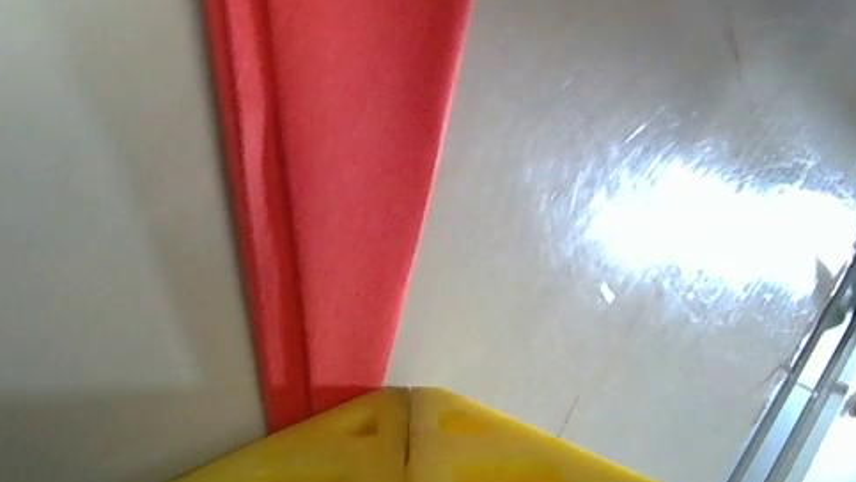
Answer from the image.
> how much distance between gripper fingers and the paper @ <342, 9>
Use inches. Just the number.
2
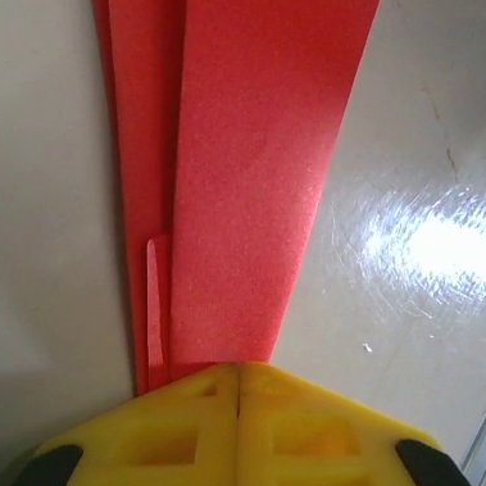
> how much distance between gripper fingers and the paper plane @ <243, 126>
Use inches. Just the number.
2
